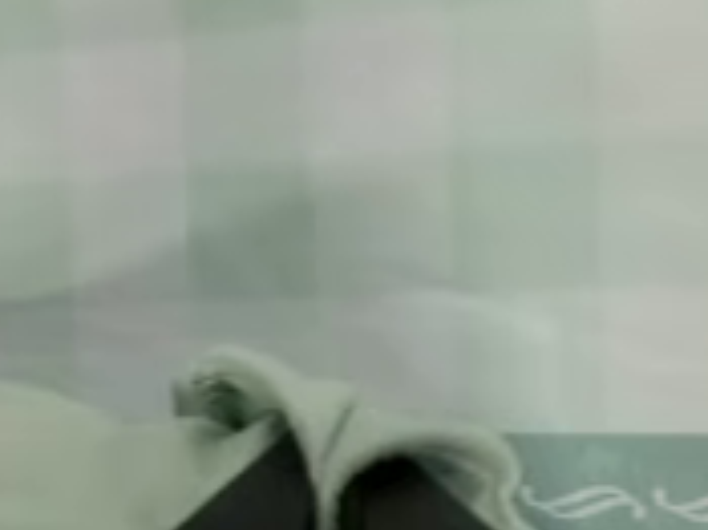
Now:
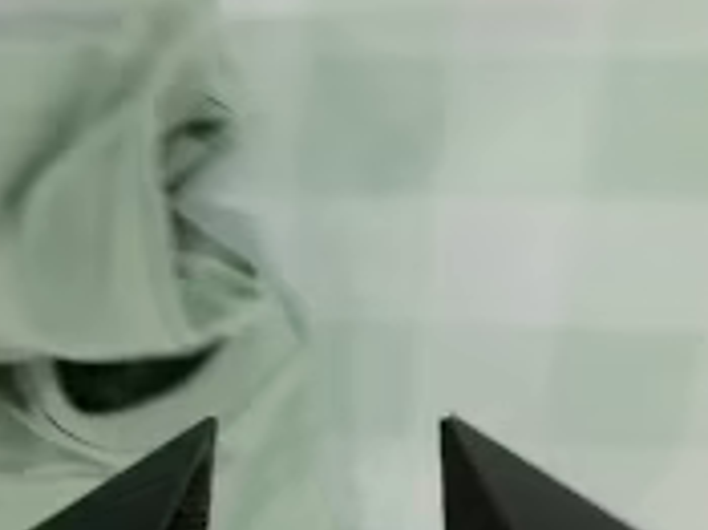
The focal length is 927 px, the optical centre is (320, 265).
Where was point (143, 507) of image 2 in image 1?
on the gripper
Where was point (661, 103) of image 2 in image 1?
out of view
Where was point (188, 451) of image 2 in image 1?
on the gripper
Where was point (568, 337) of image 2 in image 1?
out of view
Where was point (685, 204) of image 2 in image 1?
out of view
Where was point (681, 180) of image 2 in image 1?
out of view
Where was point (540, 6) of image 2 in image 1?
out of view
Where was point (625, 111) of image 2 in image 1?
out of view
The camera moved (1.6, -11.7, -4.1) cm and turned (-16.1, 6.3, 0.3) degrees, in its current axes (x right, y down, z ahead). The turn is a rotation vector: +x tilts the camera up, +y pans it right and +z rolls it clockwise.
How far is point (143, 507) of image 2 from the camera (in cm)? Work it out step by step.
Match in image 1: it moves with the camera, so can't triangulate
Depth ~ 14.6 cm
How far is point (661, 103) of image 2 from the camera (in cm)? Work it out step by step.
Match in image 1: out of view, so can't triangulate
Depth ~ 24.6 cm
